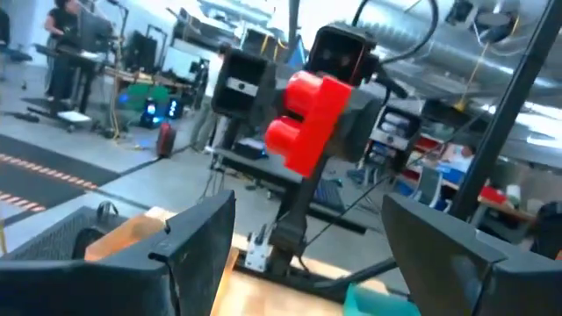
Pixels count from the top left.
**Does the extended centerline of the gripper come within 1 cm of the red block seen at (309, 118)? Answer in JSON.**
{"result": false}

